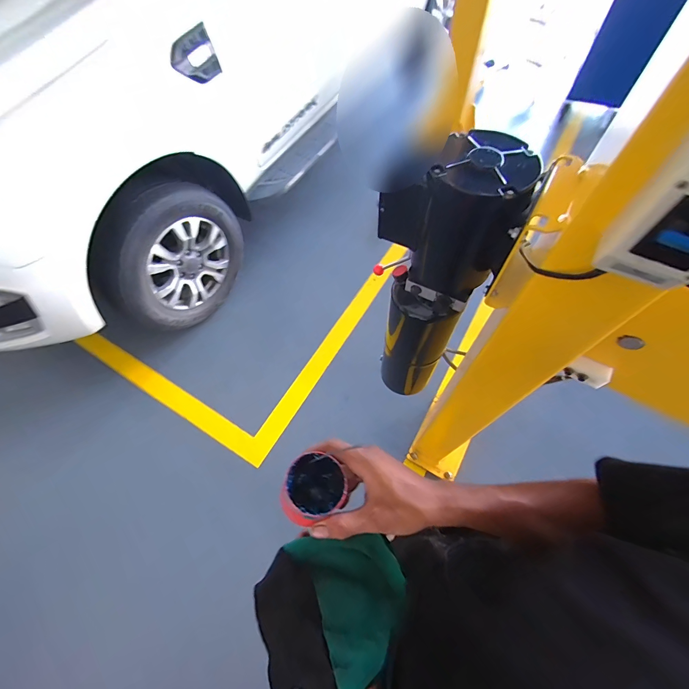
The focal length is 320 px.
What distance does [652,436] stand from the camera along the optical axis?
1081 millimetres

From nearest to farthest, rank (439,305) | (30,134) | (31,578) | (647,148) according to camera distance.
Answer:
(647,148)
(439,305)
(30,134)
(31,578)

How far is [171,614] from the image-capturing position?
4.854 feet

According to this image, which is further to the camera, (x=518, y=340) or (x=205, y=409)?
(x=205, y=409)

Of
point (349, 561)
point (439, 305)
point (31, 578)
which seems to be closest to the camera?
point (349, 561)

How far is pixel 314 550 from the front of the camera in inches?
14.21

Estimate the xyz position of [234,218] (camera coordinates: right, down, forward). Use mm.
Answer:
(-615, -705, 1805)

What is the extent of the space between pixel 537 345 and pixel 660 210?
1.657ft

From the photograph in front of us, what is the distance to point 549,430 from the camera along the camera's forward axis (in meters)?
1.322

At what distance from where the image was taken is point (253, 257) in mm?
1939

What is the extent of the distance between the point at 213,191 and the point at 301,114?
71.2cm

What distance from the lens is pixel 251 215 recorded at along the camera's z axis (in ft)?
6.151

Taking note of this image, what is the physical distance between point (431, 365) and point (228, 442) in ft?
3.522

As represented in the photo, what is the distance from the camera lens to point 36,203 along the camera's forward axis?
1.215 meters

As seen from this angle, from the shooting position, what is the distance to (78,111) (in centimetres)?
126.5

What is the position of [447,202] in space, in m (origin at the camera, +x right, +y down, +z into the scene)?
(0.154, -0.213, 0.484)

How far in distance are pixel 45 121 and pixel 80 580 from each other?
1.925 meters

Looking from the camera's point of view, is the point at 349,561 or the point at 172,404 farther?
the point at 172,404

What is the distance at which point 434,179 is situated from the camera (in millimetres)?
468

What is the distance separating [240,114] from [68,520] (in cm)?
223.9

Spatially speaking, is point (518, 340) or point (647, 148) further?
point (518, 340)

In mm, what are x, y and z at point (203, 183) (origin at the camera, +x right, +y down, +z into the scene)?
(-710, -808, 1627)

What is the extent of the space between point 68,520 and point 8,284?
4.044 ft
